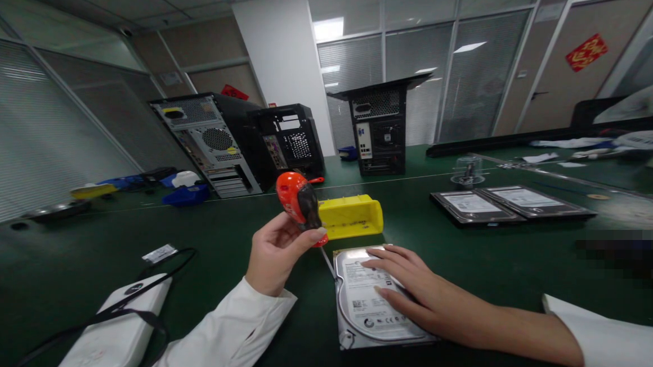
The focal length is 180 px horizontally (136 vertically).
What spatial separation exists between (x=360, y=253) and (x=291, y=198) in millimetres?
202

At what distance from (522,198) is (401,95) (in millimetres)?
457

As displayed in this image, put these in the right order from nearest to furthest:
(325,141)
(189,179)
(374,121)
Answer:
(374,121) < (189,179) < (325,141)

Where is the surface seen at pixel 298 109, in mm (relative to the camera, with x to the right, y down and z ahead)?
(-86, -310, 575)

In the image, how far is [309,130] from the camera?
61.5cm

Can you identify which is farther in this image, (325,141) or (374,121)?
(325,141)

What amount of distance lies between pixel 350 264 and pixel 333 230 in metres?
0.115

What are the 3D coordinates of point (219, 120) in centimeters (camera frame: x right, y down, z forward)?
(-31.3, -24.5, 53.9)

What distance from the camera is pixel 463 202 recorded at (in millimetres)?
363

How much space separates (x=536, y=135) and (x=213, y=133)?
4.550 ft

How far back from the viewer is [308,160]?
26.49 inches

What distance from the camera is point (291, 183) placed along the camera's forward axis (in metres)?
0.144

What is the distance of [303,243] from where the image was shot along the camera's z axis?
0.521ft

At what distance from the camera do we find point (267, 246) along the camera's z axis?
6.97 inches

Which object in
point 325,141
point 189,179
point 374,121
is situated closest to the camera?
point 374,121

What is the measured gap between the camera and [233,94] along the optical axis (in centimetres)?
288.7

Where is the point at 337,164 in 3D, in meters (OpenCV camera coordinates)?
(0.069, -0.151, 1.049)

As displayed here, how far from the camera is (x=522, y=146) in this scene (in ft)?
2.647

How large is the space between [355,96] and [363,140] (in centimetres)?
17.3

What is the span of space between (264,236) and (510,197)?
48.8cm

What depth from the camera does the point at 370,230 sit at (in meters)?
0.345
